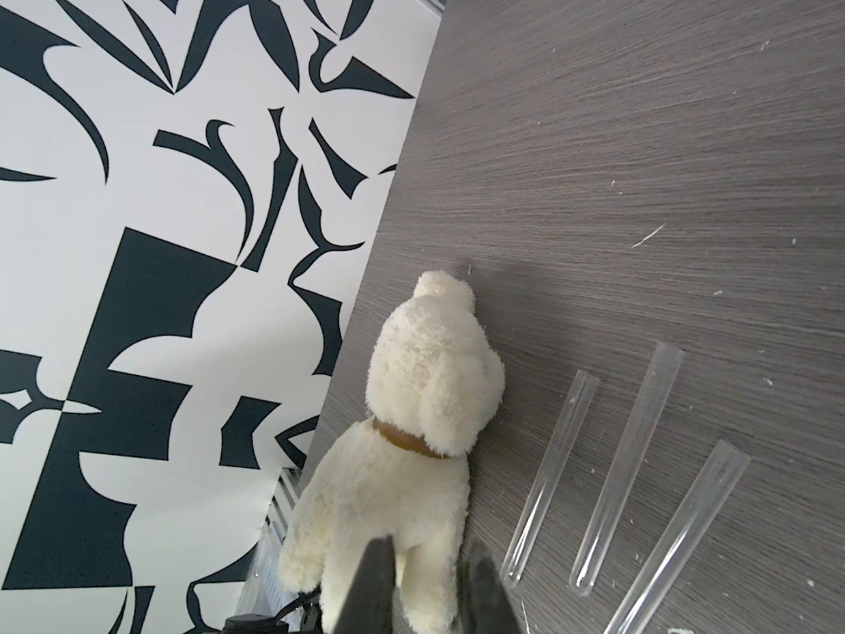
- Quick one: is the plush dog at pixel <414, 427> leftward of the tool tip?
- yes
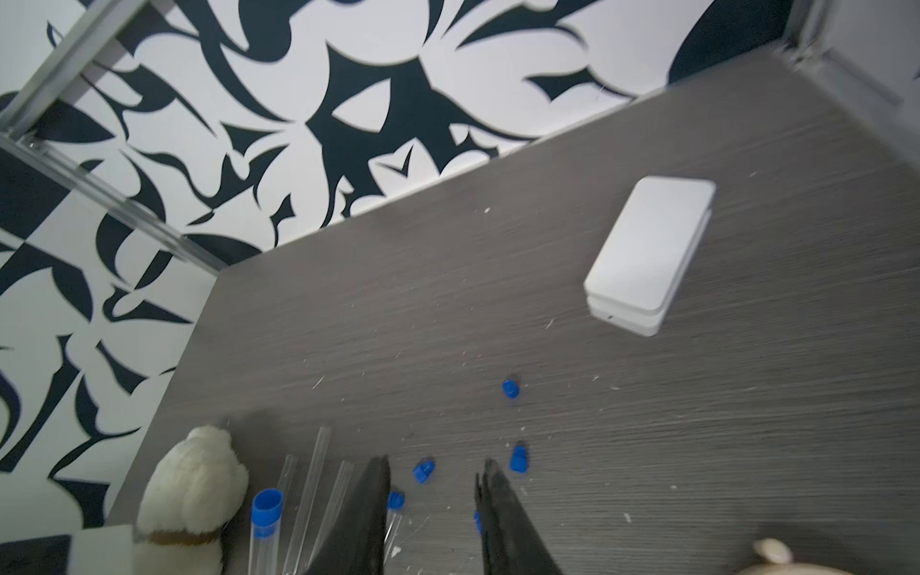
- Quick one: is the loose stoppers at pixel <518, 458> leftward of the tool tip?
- no
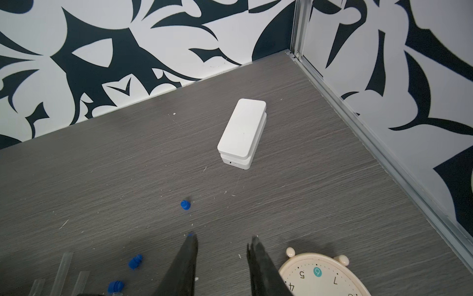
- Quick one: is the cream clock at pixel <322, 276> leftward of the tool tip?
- no
